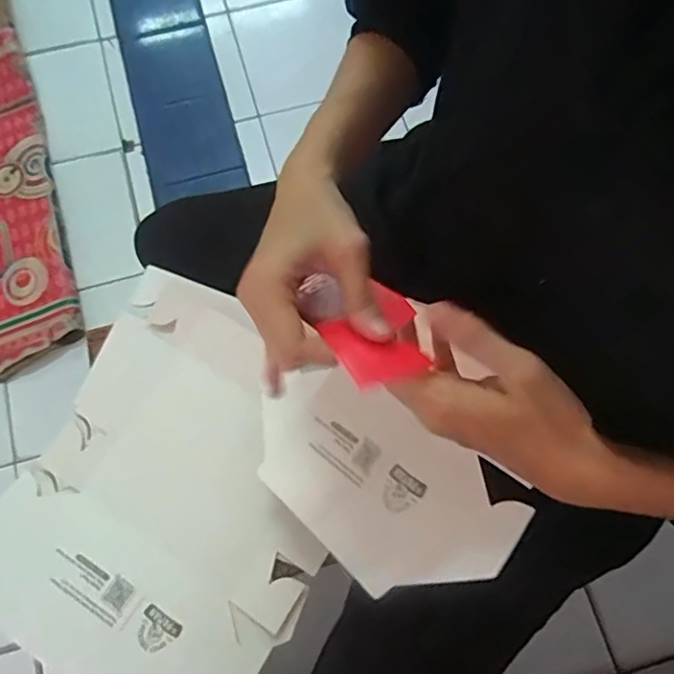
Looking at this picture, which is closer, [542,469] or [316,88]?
[542,469]

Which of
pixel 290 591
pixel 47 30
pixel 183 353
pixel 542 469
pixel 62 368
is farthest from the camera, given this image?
pixel 47 30

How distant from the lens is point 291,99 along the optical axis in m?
1.333

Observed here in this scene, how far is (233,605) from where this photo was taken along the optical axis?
51.7cm

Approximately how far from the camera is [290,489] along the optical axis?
487mm

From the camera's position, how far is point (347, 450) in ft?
1.557

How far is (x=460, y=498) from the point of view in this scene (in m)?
0.390

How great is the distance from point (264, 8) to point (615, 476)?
1.437 m

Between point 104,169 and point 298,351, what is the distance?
1.087 metres

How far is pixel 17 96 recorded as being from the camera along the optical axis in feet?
4.144

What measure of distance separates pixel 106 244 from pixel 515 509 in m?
1.011

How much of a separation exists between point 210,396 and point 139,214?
28.89 inches

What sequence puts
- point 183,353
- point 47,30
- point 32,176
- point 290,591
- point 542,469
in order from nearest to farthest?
point 542,469, point 290,591, point 183,353, point 32,176, point 47,30

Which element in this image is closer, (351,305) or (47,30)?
(351,305)

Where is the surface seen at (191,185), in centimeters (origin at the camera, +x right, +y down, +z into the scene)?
(-32.2, -33.3, 122.0)

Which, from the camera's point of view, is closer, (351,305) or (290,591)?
(351,305)

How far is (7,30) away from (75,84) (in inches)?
7.62

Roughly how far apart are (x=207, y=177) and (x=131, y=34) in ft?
1.469

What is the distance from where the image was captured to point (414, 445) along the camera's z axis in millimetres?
439

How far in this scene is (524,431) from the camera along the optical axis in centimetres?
29.1

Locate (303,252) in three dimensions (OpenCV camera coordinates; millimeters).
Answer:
(-18, -45, 299)

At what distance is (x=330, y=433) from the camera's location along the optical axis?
496 millimetres

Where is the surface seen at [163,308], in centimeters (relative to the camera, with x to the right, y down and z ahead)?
(-18.7, -3.1, 59.3)
